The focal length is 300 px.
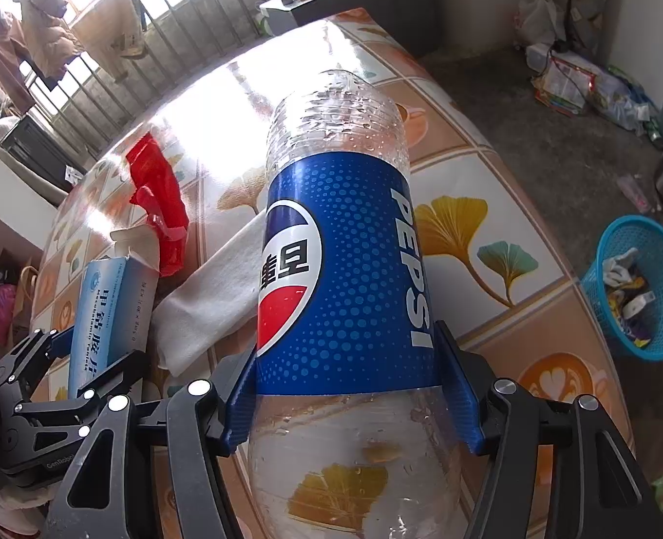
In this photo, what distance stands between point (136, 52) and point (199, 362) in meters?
2.39

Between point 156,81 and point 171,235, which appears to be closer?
point 171,235

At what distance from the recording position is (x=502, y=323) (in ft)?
0.39

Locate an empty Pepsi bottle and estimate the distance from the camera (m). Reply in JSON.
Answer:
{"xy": [341, 275], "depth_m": 0.083}

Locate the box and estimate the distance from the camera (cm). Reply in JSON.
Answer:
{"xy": [108, 310], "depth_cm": 15.5}

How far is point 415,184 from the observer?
164mm

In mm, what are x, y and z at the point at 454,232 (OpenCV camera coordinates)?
(63, -19, 145)

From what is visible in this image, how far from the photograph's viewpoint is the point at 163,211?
0.583ft

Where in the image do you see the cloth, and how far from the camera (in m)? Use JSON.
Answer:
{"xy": [211, 295], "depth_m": 0.180}

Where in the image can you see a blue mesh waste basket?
[640, 284]

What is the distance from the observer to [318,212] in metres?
0.09

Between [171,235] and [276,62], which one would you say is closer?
[171,235]

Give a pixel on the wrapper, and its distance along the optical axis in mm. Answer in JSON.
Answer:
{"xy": [158, 198], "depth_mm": 175}

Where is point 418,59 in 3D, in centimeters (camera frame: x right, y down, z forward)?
(32.4, -81.8, 92.8)

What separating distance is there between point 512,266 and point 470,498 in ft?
0.37

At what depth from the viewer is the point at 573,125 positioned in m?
0.61

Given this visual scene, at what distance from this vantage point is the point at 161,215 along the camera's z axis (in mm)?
177

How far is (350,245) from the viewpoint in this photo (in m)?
0.09

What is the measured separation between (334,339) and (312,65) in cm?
30.0

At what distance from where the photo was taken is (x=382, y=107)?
11.8cm

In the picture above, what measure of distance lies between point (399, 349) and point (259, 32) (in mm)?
2375
